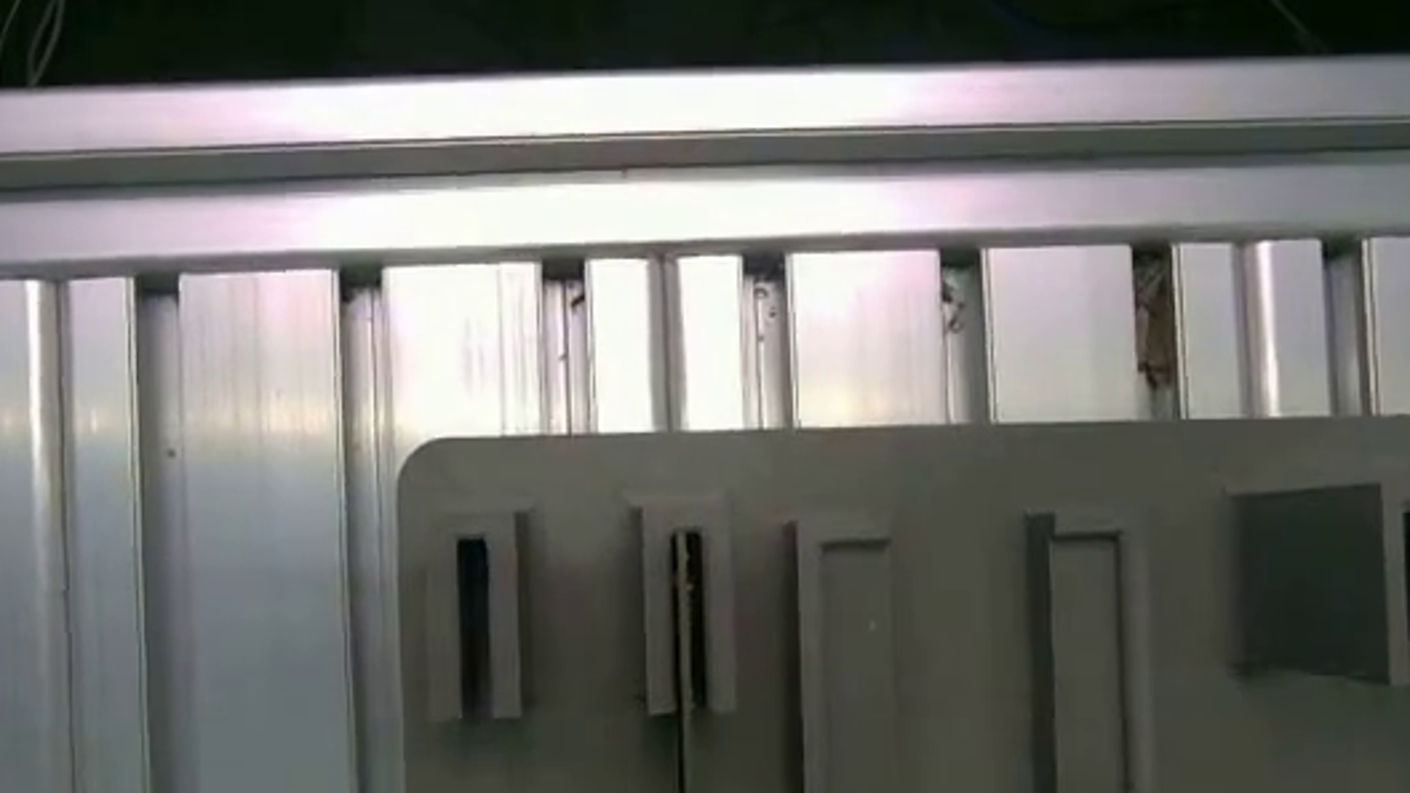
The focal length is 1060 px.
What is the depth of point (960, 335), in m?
0.212
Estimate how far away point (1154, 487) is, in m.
0.204
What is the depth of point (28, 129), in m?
0.204
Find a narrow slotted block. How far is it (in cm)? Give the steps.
Pixel: (845, 556)
Edges: (799, 679), (892, 676)
Apparent size = sqrt((892 - 799)^2 + (679 - 676)^2) = 93 px
Physical size ≈ 1.7 cm
Distance = focal length * physical size / apparent size = 1060 * 1.7 / 93 = 19.4 cm
